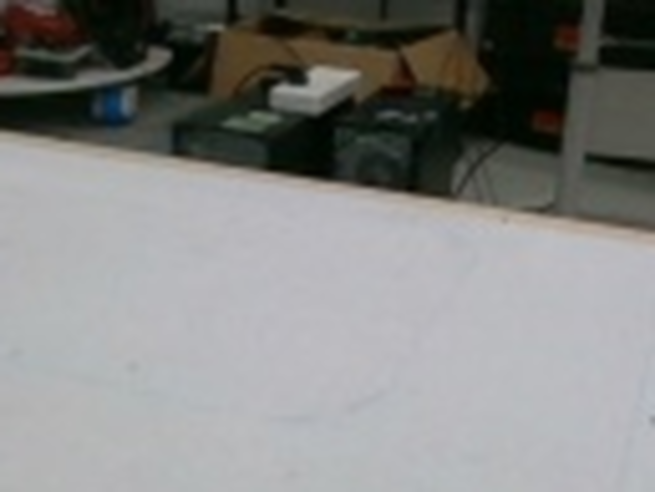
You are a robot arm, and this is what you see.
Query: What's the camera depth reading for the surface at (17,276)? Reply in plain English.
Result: Maybe 400 millimetres.
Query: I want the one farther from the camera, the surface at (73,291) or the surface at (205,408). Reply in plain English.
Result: The surface at (73,291) is the more distant one.
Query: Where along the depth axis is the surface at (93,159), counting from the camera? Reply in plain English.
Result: Close to 541 millimetres.
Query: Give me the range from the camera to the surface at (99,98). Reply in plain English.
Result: It's about 3024 millimetres away.
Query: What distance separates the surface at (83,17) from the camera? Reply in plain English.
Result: Roughly 3223 millimetres.
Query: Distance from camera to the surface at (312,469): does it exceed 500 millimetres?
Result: No.
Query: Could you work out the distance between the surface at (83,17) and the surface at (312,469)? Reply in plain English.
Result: 3103 millimetres or so.
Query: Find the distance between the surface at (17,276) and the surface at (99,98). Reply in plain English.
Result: About 2705 millimetres.
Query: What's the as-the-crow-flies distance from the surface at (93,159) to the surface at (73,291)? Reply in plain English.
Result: Looks like 164 millimetres.
